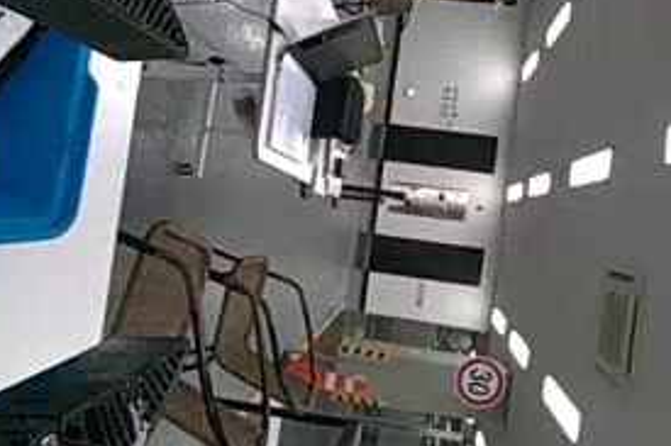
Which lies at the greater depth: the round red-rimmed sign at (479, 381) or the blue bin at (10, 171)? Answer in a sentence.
In terms of distance to the camera, between the round red-rimmed sign at (479, 381) and the blue bin at (10, 171) the larger belongs to the round red-rimmed sign.
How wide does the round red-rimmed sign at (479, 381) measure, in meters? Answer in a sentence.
Side to side, the width of the round red-rimmed sign at (479, 381) is about 0.470 meters.
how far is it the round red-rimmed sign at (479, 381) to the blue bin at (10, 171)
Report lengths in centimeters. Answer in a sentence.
The distance of the round red-rimmed sign at (479, 381) from the blue bin at (10, 171) is about 487.8 centimeters.
